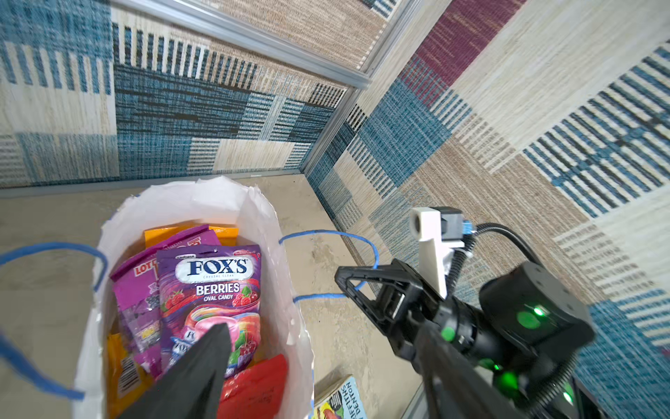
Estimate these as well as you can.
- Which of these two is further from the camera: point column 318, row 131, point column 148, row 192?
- point column 318, row 131
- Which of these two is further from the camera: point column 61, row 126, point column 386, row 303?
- point column 61, row 126
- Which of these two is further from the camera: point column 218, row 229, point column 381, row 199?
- point column 381, row 199
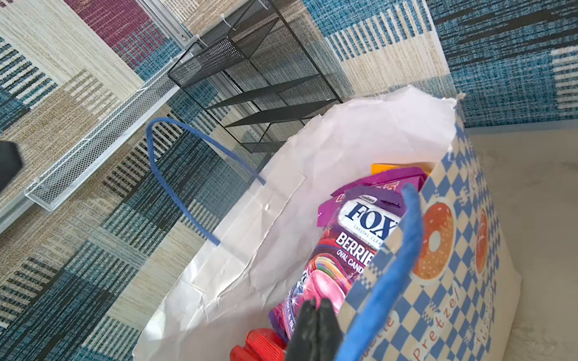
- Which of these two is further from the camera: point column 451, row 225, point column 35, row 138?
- point column 35, row 138
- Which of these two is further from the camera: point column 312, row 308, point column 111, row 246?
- point column 111, row 246
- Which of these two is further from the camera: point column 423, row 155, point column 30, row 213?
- point column 30, row 213
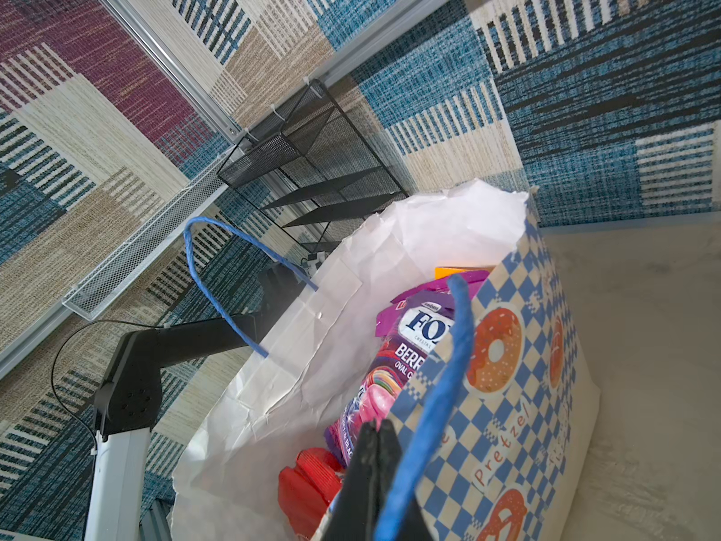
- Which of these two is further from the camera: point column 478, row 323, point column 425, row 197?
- point column 425, row 197
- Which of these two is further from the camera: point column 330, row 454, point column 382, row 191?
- point column 382, row 191
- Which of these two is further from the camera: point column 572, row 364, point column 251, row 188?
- point column 251, row 188
